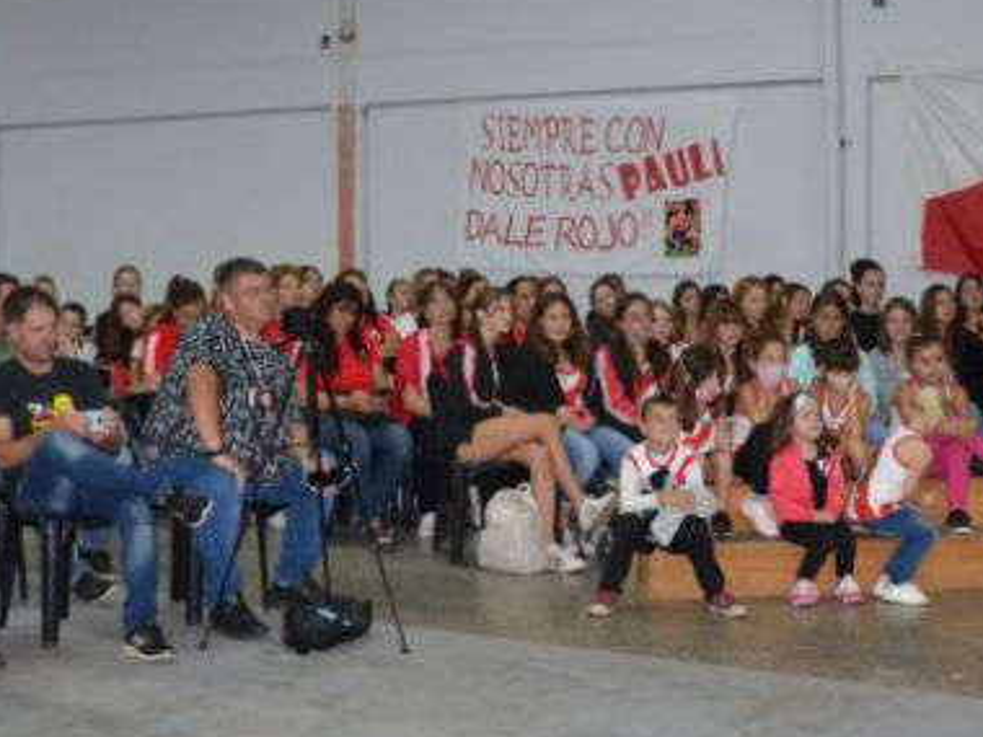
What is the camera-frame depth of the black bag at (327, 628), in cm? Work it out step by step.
Edge pixels: (280, 630), (374, 616)
True size across the view ≈ 30.6 cm
Size in the image = sqrt((374 - 280)^2 + (630 - 616)^2) = 95 px
Focal length ≈ 1880 px
Distance from the camera = focal length * true size / size in the image = 1880 * 30.6 / 95 = 605.6 cm
